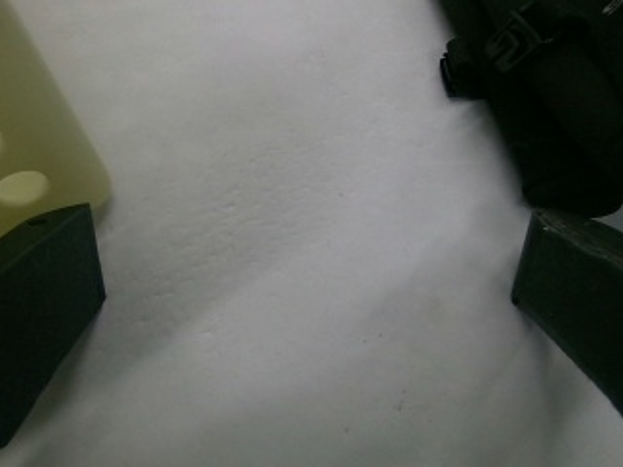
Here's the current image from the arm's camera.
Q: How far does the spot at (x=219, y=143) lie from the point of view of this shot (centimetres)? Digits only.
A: 11.0
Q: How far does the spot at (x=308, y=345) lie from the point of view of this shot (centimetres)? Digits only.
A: 9.1
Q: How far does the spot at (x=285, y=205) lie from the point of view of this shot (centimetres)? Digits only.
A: 10.4
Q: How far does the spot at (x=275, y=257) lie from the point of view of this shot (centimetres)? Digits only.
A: 9.8
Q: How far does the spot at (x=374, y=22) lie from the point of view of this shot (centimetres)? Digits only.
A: 13.3
